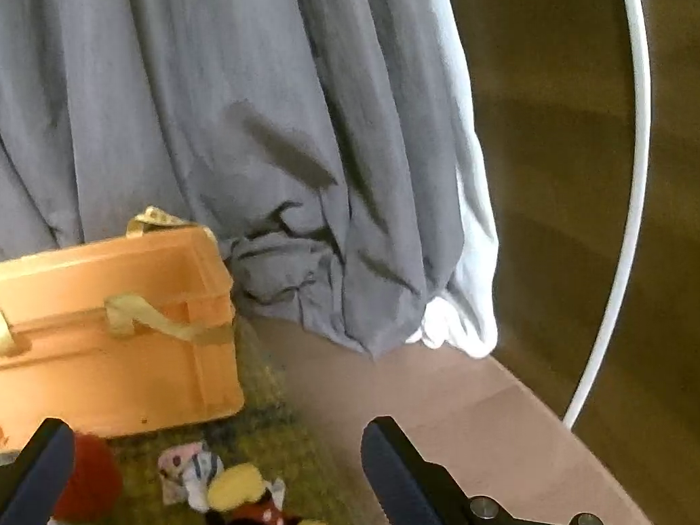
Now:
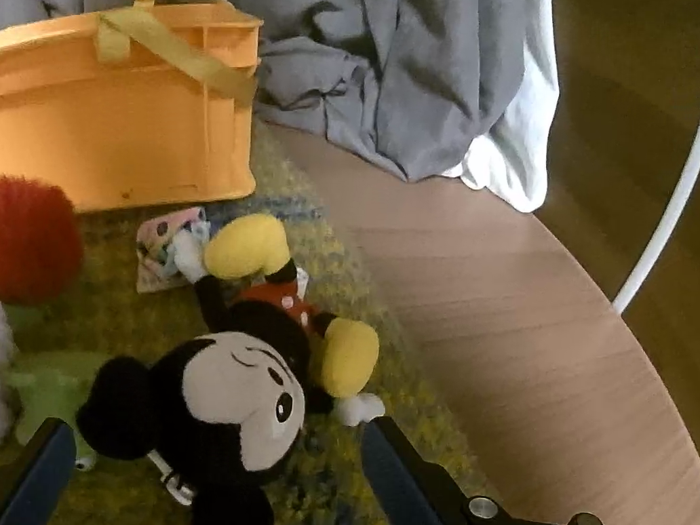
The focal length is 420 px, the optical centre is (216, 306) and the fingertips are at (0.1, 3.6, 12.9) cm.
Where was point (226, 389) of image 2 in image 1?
out of view
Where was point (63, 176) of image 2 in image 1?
[93, 412]
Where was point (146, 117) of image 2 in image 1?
[152, 368]
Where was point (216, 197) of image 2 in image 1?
[214, 416]
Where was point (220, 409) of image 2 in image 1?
out of view
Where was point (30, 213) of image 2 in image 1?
[81, 464]
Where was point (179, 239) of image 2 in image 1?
[189, 477]
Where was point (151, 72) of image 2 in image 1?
[151, 338]
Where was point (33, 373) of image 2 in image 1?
out of view
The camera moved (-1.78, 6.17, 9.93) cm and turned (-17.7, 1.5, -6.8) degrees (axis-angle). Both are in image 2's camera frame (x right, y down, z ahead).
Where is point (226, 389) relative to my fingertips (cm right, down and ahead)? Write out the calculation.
Match in image 1: out of view, so can't triangulate
Estimated depth ≈ 13.7 cm
Right of the camera = (x - centre x) · depth / focal length = (226 - 216) · 13.7 / 420 = 0.3 cm
Down from the camera = (y - centre y) · depth / focal length = (389 - 306) · 13.7 / 420 = 2.7 cm
Offset = (right, down, depth) - fingertips = (0.3, 2.7, 13.7) - (0.1, 3.6, 12.9) = (0.2, -0.9, 0.8) cm
If I closed now, would that point be between the fingertips? maybe
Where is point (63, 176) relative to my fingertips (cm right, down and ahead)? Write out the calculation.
Match in image 1: (93, 412)
Lens distortion: too large to triangulate
Estimated depth ≈ 28.6 cm
Right of the camera ≈ -11.4 cm
Down from the camera ≈ -9.6 cm
Offset = (right, down, depth) - fingertips = (-11.4, -9.6, 28.6) - (0.1, 3.6, 12.9) = (-11.5, -13.2, 15.7) cm
If I closed now, would that point be between the fingertips? no
